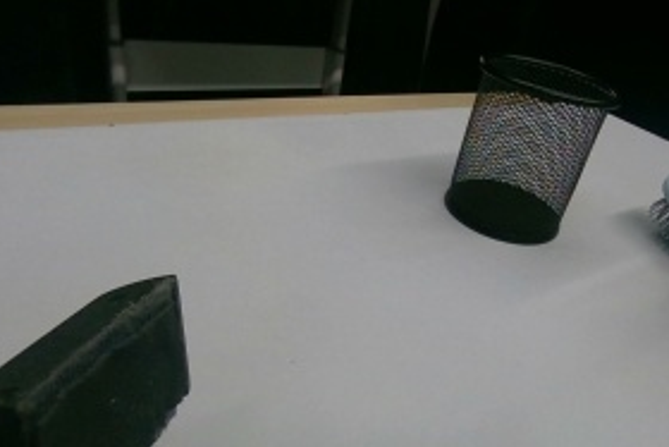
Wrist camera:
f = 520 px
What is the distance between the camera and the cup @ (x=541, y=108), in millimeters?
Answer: Close to 293mm.
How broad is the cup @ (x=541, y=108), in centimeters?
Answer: Best guess: 7.6cm.
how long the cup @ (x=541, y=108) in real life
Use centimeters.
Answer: Approximately 11.8cm.
